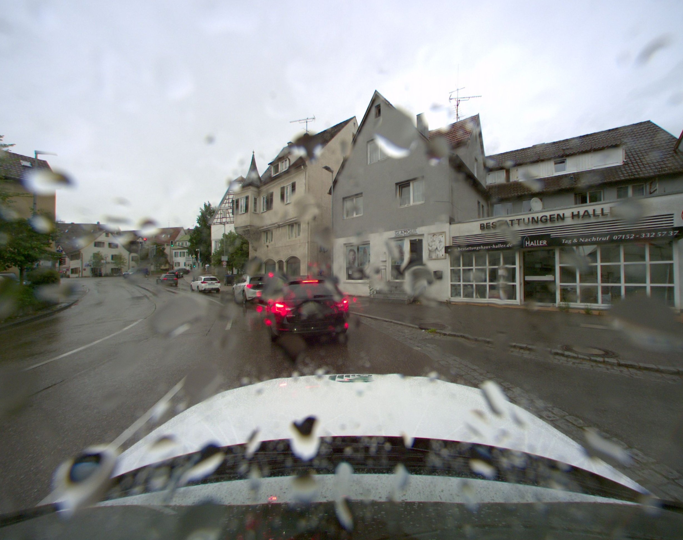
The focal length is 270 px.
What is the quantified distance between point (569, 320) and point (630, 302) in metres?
3.08

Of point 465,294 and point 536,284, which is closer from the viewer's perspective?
point 465,294

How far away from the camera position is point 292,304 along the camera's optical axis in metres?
5.53

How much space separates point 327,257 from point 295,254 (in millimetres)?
2459

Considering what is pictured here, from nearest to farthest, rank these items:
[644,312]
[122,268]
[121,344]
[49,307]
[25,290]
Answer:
1. [121,344]
2. [644,312]
3. [25,290]
4. [49,307]
5. [122,268]

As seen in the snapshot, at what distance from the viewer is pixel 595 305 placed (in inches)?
343

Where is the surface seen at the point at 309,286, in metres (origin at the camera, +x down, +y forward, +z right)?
(0.33, 5.52, -0.65)

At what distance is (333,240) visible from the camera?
17549 millimetres

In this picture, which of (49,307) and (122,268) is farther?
(122,268)

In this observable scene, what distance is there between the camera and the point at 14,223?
11.1m

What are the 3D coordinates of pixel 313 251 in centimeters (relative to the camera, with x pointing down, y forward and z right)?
(-132, 1970, -204)

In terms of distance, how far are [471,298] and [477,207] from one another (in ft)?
26.7

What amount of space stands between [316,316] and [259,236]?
21.1 meters

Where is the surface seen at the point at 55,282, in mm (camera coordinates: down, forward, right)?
(618, 14073, -14644)

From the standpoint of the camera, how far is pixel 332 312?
19.0 feet

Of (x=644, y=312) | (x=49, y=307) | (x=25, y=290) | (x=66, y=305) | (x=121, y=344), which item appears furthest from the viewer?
(x=66, y=305)

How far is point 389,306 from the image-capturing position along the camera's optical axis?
1250 centimetres

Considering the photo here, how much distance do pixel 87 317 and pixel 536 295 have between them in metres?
20.6

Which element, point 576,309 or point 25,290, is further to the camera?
point 25,290

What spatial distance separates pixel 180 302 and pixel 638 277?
64.6ft

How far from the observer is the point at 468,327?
22.7ft

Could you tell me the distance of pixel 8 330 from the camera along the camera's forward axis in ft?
28.9

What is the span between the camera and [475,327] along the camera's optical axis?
687cm
